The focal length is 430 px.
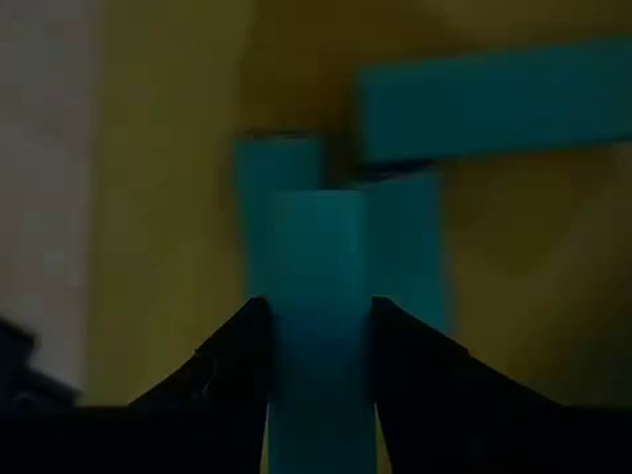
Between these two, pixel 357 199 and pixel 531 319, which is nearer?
pixel 357 199

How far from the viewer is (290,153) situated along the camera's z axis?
11.5 centimetres

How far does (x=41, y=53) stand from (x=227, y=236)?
0.078 meters

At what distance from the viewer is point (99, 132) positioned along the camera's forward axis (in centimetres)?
12.8

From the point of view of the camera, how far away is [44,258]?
15.1 centimetres

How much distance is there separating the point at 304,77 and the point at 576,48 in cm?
6.3

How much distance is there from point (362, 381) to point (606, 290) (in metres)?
0.103

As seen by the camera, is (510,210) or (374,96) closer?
(374,96)

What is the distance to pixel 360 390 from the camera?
0.087 meters

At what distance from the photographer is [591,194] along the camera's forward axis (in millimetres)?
130

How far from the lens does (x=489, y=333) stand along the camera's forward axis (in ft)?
0.510

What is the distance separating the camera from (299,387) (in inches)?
3.39

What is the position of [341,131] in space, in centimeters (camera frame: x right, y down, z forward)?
(0.7, -3.1, 12.5)

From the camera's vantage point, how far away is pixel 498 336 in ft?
0.512

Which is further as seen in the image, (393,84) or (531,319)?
(531,319)

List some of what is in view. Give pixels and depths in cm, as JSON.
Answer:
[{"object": "yellow tray", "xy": [170, 157], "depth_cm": 13.1}, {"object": "cyan block", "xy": [317, 296], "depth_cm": 8.7}]

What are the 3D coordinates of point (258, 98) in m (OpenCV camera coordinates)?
(-0.017, -0.040, 0.121)

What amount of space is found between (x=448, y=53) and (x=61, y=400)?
0.205 m
